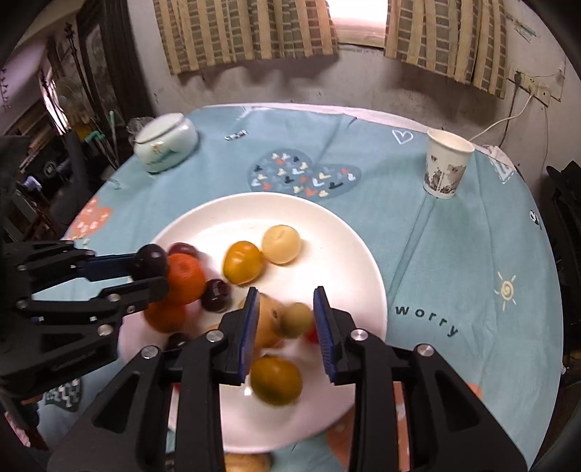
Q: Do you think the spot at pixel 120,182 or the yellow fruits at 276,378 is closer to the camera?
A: yellow fruits at 276,378
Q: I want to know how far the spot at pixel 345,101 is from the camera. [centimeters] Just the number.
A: 80.9
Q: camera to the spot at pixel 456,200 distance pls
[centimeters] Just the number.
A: 25.0
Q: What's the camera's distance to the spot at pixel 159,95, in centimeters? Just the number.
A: 108.5
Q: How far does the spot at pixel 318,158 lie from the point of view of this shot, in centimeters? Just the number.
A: 33.1
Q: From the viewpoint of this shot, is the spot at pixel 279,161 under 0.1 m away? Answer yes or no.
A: No
